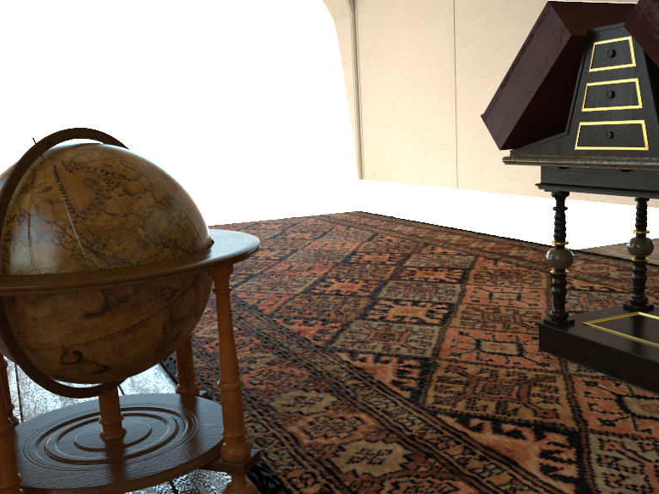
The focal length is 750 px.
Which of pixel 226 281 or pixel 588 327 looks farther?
pixel 588 327

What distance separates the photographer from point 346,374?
13.9 feet

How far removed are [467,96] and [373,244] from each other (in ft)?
24.1

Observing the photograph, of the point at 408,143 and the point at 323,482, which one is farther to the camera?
the point at 408,143

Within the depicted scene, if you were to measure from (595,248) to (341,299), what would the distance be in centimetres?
336

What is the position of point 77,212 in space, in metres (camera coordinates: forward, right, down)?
(2.51, -0.82, -0.11)

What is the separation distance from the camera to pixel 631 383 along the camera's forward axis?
382 cm

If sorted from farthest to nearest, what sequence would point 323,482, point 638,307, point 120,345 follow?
point 638,307 → point 323,482 → point 120,345

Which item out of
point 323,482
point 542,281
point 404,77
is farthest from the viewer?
point 404,77

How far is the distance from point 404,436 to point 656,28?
2071 mm

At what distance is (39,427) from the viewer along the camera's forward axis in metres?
3.14

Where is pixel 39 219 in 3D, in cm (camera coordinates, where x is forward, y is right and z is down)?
(249, -94, -9)

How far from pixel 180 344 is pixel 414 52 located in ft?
49.9

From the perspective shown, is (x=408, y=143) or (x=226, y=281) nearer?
(x=226, y=281)

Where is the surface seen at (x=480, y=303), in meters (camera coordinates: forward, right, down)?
(5.75, 1.16, 0.43)

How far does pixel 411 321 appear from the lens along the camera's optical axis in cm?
532

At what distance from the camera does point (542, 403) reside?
3.64 m

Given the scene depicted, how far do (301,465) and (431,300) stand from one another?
3.02 metres

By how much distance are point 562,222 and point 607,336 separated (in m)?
0.70

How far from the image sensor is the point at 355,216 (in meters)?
11.8

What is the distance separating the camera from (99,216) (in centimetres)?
252

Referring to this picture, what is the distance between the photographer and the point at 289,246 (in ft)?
29.8

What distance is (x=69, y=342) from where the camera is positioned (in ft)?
8.35
